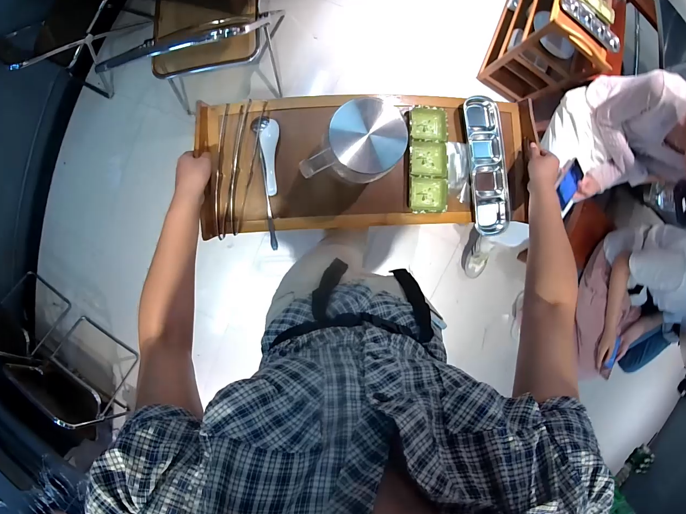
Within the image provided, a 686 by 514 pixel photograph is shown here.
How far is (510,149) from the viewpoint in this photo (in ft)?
1.995

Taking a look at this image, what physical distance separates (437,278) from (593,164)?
2.865 ft

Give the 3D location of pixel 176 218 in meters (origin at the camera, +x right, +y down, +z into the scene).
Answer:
(-0.232, -0.051, 0.420)

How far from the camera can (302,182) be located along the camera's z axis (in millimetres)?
597

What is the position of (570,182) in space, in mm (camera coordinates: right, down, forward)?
(662, -206, 787)

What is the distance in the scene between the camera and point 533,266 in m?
0.429

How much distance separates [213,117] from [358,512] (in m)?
0.634

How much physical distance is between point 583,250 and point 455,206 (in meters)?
0.777

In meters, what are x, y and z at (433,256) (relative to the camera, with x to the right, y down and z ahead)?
(0.413, 0.002, 1.485)

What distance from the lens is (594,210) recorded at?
0.955 metres

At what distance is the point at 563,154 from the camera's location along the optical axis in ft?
2.695

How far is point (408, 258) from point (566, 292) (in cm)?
109.9

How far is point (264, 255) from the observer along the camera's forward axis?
1.523 meters

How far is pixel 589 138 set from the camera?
808mm

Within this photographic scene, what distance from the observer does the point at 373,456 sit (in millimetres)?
196

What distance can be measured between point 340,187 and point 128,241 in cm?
148.1

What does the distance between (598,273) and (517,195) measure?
2.238ft

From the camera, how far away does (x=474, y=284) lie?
1.568 meters
